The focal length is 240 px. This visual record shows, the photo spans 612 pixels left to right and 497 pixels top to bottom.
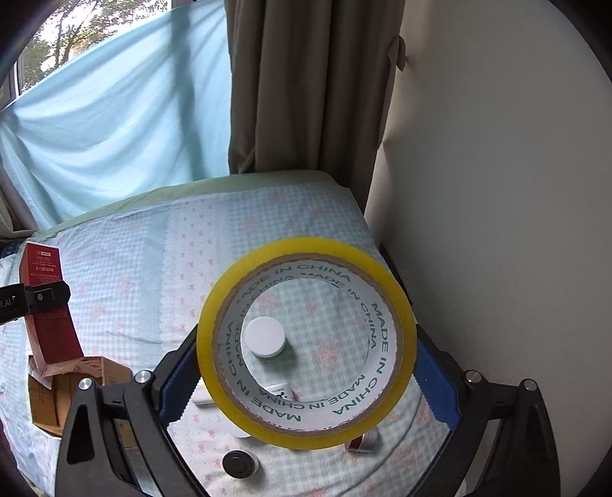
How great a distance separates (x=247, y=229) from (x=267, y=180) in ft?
0.680

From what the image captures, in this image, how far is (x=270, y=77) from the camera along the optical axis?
45.5 centimetres

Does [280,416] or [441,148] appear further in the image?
[441,148]

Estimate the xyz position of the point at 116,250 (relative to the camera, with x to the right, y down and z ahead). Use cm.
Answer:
(-52.3, -3.0, 49.3)

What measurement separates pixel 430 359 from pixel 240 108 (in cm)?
69.6

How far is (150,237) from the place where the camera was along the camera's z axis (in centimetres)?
52.7

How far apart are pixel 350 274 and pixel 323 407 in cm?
6.4

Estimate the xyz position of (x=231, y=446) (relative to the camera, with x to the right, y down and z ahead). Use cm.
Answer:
(-12.8, 31.9, 29.5)

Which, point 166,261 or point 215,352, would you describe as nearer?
point 215,352

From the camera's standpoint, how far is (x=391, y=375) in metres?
0.088

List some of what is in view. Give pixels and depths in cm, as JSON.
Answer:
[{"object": "tape roll", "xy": [306, 325], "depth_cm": 43.6}]

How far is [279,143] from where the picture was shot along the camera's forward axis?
65.6 cm

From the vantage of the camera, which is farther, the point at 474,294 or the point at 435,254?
the point at 435,254

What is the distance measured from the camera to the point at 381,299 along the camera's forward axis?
97 mm

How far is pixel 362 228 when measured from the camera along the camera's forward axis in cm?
61.2

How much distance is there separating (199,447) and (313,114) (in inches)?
33.96

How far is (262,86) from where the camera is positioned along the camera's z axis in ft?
1.559

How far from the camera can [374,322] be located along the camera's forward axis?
10.6cm
